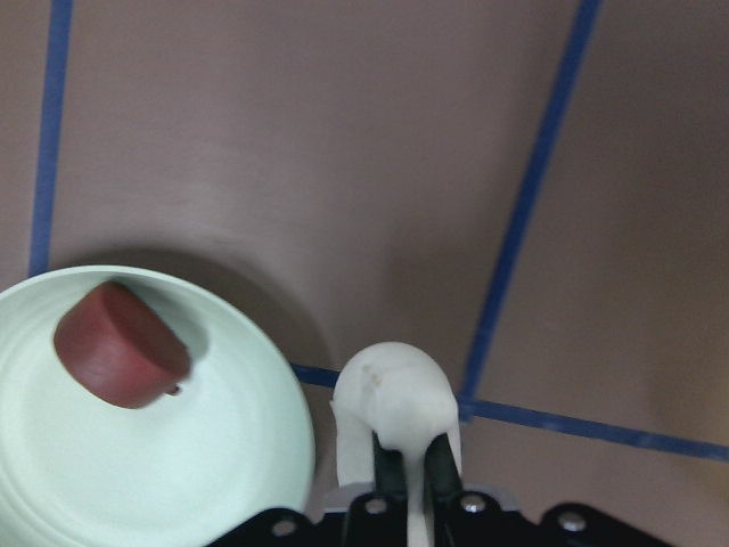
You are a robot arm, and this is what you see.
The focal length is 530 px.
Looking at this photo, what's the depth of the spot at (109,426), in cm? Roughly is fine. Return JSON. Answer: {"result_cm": 29}
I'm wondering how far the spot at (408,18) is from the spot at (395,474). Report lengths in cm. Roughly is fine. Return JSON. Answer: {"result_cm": 21}
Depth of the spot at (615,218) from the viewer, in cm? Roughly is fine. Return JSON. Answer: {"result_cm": 27}
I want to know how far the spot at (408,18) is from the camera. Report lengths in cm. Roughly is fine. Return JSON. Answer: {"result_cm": 25}
